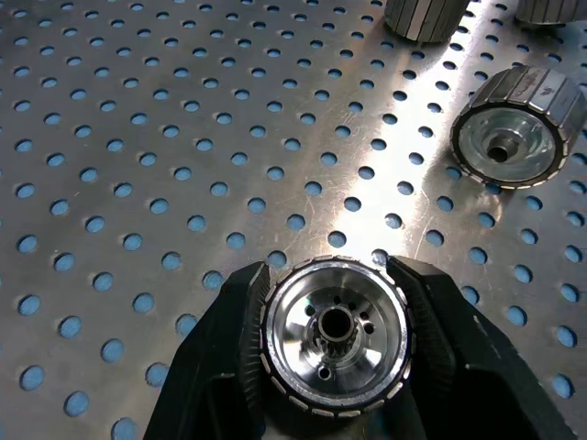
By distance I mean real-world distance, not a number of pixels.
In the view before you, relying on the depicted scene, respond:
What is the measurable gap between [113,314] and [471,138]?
141 millimetres

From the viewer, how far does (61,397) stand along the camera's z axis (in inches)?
3.95

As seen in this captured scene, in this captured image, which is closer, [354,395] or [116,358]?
[354,395]

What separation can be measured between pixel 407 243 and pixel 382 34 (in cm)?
12.2

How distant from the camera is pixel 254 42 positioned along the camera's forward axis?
0.179 meters

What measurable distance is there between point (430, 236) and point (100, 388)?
0.116m

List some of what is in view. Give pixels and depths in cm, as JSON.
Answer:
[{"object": "metal rollers", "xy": [336, 335], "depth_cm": 9.6}]

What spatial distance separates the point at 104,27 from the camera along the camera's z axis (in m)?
0.183

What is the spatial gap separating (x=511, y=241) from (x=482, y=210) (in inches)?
0.58

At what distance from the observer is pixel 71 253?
0.121 metres

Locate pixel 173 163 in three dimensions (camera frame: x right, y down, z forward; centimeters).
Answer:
(-4.6, -2.2, 13.9)

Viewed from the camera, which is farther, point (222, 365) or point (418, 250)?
point (418, 250)

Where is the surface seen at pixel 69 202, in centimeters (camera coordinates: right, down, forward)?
(-8.1, -0.7, 13.0)

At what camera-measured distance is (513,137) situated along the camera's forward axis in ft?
0.435

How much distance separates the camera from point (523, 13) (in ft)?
0.638

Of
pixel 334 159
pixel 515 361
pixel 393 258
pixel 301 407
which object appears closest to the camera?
pixel 515 361

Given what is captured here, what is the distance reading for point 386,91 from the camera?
6.54 inches

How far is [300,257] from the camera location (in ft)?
0.389
